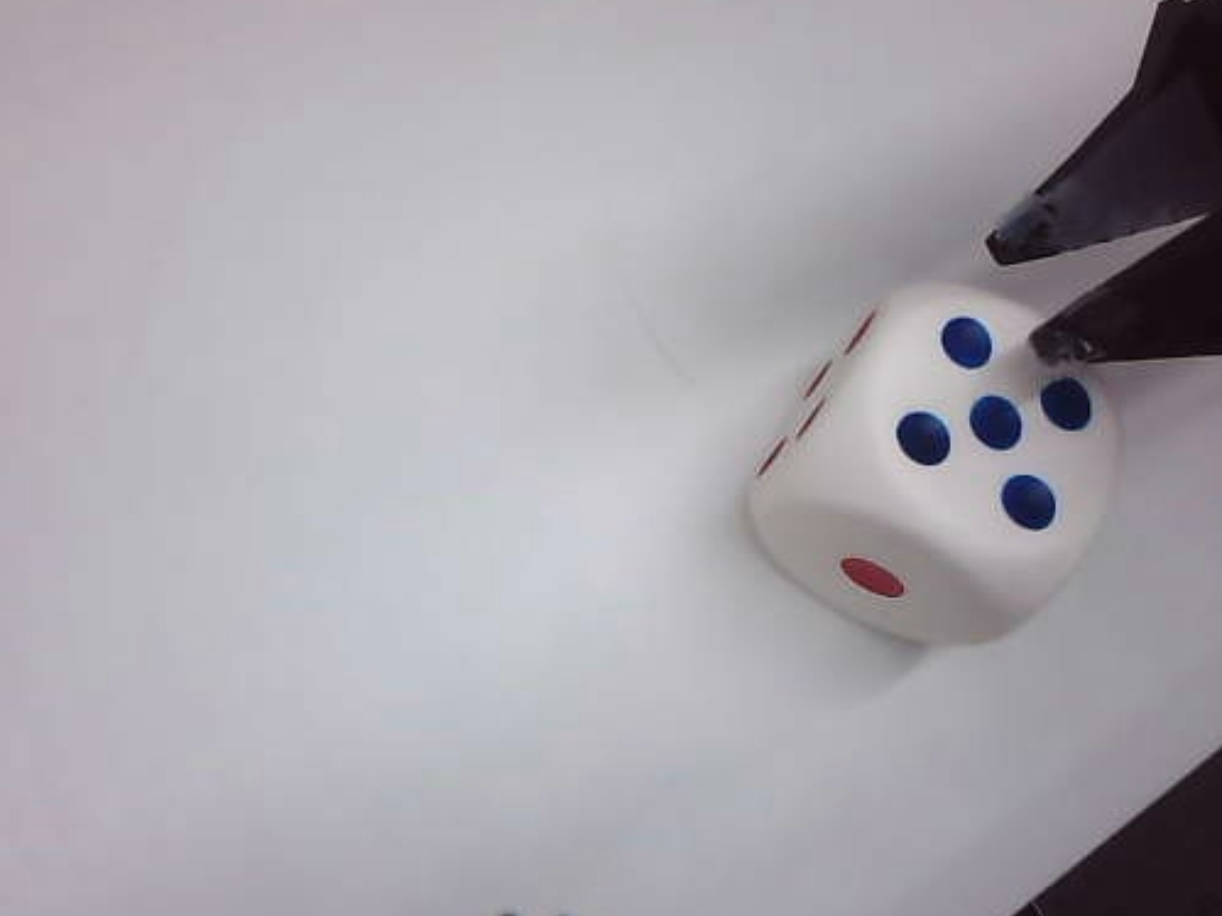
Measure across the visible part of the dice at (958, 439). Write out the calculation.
Physical span: about 10.8 cm
Edge pixels: (862, 620), (1027, 310)
Span in the image = sqrt((1027 - 862)^2 + (620 - 310)^2) = 351 px
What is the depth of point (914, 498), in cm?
28.9
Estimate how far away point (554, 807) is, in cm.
33.4
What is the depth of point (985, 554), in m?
0.287
